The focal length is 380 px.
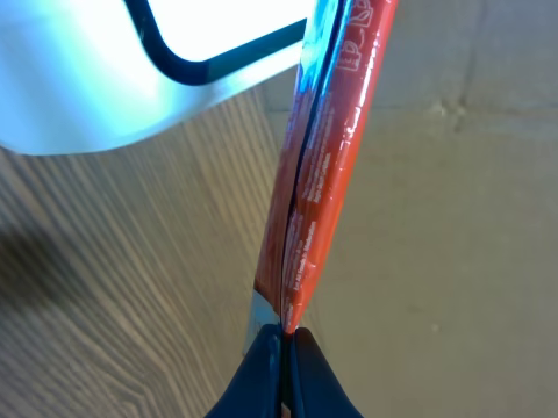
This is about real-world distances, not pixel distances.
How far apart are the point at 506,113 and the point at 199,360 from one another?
21.7 centimetres

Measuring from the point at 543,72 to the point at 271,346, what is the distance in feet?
0.608

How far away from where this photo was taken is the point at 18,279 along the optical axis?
0.133 metres

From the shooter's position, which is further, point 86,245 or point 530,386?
point 530,386

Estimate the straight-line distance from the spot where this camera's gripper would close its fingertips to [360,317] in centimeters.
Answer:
27.0

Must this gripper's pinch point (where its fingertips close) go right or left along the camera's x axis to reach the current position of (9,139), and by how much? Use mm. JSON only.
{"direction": "left", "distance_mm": 82}

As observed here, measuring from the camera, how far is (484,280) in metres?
0.258

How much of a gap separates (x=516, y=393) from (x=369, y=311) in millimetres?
134

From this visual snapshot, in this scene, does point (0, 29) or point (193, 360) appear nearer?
point (0, 29)

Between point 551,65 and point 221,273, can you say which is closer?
point 551,65

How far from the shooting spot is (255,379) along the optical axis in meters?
0.066

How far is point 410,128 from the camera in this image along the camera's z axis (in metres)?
0.222

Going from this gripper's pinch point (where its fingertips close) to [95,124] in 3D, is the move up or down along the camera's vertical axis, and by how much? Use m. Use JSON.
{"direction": "up", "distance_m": 0.056}

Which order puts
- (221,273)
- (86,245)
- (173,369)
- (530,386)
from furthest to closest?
(530,386), (221,273), (173,369), (86,245)

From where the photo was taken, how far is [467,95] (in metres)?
0.197

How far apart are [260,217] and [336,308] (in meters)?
0.149

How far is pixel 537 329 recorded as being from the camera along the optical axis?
25.9 cm

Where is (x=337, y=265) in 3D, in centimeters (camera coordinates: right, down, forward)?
(5.0, 4.8, 32.1)

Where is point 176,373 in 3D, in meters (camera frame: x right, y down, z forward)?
(-0.055, 0.089, 0.204)

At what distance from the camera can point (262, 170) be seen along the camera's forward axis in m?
0.251

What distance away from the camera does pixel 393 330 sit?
335 millimetres

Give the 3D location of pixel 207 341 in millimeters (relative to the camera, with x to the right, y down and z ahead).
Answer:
(-42, 79, 224)

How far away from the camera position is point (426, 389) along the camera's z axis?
36.3cm

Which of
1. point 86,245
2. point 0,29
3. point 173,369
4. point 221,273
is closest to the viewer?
point 0,29

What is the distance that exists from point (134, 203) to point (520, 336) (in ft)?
0.914

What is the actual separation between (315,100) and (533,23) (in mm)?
151

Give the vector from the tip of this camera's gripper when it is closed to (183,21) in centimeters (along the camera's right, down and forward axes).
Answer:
(-2.7, -8.3, 0.2)
